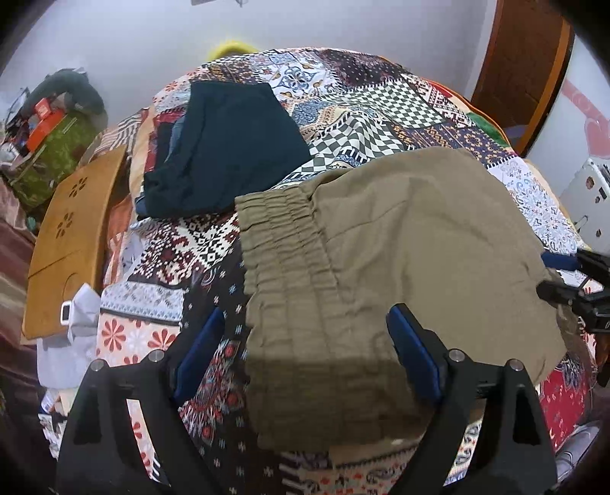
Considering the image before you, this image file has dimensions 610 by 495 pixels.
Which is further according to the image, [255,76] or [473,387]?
[255,76]

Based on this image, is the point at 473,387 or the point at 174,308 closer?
the point at 473,387

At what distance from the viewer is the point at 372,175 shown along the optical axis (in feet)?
0.636

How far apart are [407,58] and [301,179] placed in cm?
186.6

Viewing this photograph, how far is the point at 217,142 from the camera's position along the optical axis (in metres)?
0.326

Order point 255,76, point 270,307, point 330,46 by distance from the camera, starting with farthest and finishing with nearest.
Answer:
point 330,46, point 255,76, point 270,307

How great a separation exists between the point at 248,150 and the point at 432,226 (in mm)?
280

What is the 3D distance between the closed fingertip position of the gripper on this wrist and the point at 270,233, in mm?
50

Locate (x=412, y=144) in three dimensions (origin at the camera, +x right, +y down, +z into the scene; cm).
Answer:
(16.3, -15.4, 30.8)

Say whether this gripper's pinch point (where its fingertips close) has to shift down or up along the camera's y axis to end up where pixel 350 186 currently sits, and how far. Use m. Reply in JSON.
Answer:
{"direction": "up", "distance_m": 0.081}

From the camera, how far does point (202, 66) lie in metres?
0.486

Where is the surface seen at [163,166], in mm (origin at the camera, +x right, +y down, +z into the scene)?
(-214, -119, 290)

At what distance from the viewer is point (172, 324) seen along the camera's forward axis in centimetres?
22.7

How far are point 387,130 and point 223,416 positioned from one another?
15.95 inches

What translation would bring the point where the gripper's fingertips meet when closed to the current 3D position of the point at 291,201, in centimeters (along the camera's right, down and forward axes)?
(-1.0, -6.6, 3.4)

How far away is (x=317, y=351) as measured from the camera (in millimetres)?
95

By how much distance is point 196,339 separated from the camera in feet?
0.251

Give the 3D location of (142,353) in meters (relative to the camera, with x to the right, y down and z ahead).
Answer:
(-0.186, 0.124, 0.198)

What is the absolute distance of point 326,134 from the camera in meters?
0.318

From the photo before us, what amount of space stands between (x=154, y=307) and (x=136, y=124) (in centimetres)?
75.8

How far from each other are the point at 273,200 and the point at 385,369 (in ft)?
0.429

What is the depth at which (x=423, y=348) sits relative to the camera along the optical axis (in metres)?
0.072

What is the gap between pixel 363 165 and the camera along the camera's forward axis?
204mm

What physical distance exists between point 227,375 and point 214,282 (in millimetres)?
84

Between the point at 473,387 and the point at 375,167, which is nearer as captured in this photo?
the point at 473,387

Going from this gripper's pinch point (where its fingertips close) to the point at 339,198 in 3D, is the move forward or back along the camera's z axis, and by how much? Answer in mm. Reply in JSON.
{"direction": "forward", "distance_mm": 39}

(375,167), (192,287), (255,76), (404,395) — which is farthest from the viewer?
(255,76)
